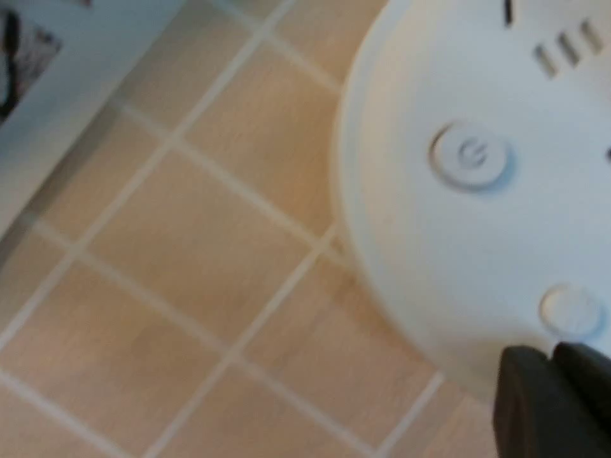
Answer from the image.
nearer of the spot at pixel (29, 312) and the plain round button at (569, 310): the plain round button at (569, 310)
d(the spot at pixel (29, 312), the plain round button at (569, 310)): 13.1 centimetres
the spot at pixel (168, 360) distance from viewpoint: 15.3 centimetres
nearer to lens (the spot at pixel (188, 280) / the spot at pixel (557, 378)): the spot at pixel (557, 378)
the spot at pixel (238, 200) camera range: 15.3 centimetres
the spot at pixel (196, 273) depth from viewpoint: 15.2 centimetres
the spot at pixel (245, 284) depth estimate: 15.3 centimetres
